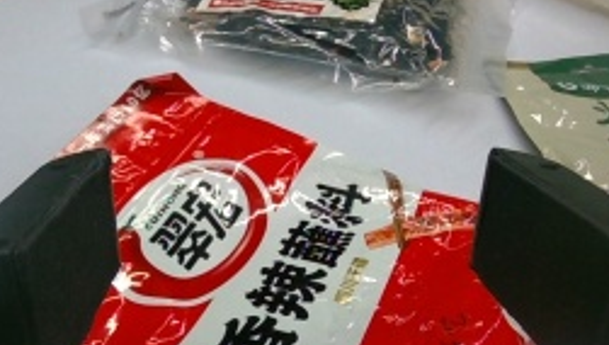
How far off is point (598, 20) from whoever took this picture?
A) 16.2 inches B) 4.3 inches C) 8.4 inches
A
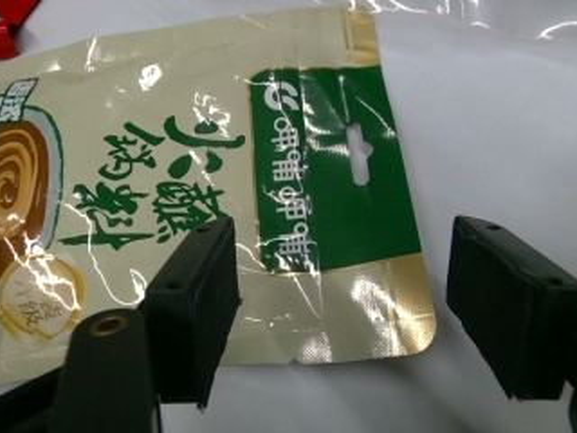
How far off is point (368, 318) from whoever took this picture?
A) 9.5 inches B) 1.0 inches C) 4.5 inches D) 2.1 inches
C
